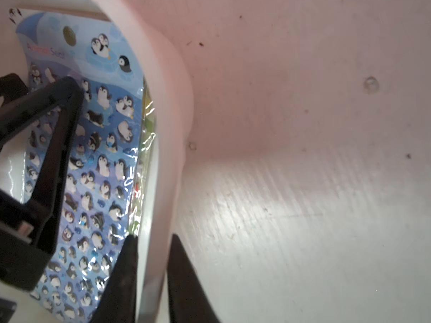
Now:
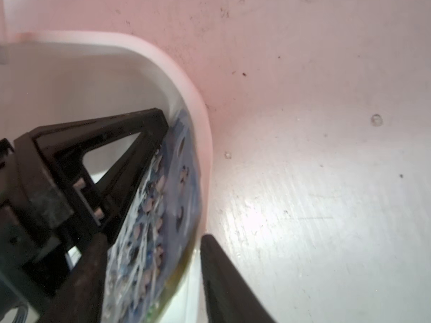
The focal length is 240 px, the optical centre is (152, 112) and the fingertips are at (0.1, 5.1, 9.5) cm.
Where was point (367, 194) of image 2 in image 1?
[365, 182]
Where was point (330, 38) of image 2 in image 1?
out of view
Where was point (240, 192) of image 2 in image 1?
[210, 189]
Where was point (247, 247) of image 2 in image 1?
[225, 253]
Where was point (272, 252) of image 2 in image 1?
[253, 257]
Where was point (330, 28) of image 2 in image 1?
out of view
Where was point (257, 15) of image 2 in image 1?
out of view
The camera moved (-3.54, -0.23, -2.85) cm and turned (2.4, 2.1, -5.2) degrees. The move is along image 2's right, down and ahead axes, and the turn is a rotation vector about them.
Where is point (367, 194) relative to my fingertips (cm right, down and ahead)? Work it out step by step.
Same point in image 1: (365, 182)
Lens distortion: small
Corrected for the turn = (365, 182) rotated by (-2.4, -2.1, 5.2) degrees = (345, 209)
Disparity in x = 345 - 367 = -22 px
Pixels from centre = 345 - 152 = 193 px
Depth = (focal length × move right - pixels from centre × move ahead) / disparity = (240 × (-3.54) - 193 × (-2.85)) / (-22) = (-849.6 - (-550.05)) / (-22) = -299.55 / (-22) = 13.6 cm
Right of the camera ≈ 12.3 cm
Down from the camera ≈ 4.4 cm
From the fingertips = (right, down, depth) - fingertips = (12.3, 4.4, 13.6) - (0.1, 5.1, 9.5) = (12.2, -0.7, 4.1) cm
Between the fingers? no
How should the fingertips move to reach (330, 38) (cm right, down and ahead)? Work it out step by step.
Same point in image 1: out of view, so can't triangulate
Depth ≈ 13.2 cm
Right of the camera ≈ 9.9 cm
Down from the camera ≈ -3.8 cm
From the fingertips = (right, down, depth) - fingertips = (9.9, -3.8, 13.2) - (0.1, 5.1, 9.5) = (9.8, -8.9, 3.7) cm
Between the fingers? no
